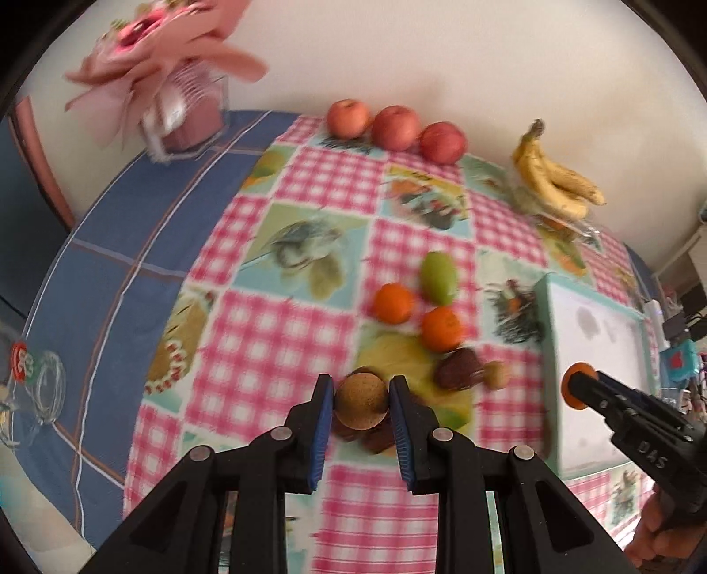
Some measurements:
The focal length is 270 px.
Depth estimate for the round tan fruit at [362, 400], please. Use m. approximately 0.113 metres
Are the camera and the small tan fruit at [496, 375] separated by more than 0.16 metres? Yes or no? yes
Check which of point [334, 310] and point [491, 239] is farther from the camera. point [491, 239]
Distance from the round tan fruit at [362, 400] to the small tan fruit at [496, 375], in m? approximately 0.155 metres
